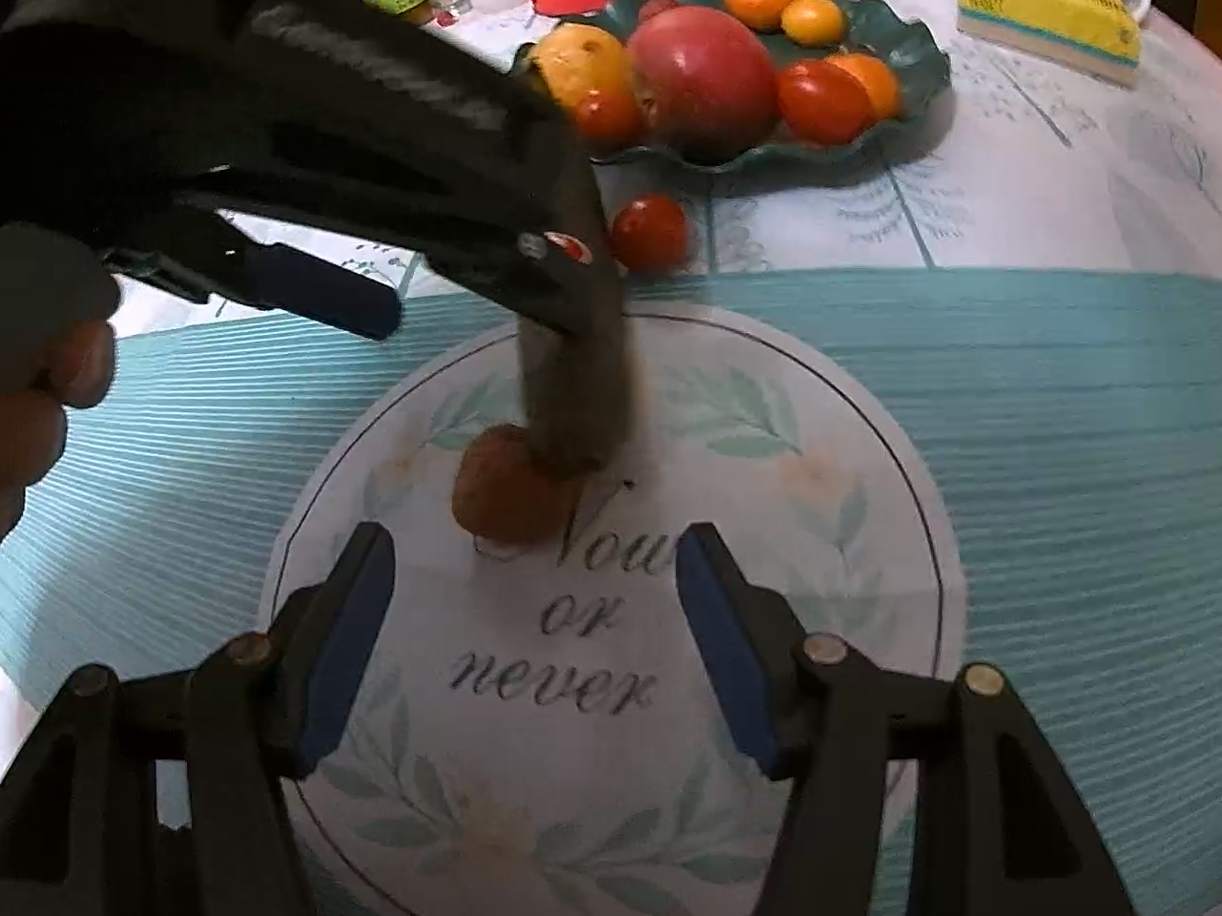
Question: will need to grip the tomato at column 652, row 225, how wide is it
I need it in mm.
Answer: Maybe 26 millimetres.

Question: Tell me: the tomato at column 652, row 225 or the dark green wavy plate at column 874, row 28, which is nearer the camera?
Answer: The tomato, it seems.

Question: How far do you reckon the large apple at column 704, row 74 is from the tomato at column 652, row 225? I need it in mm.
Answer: That's roughly 62 millimetres.

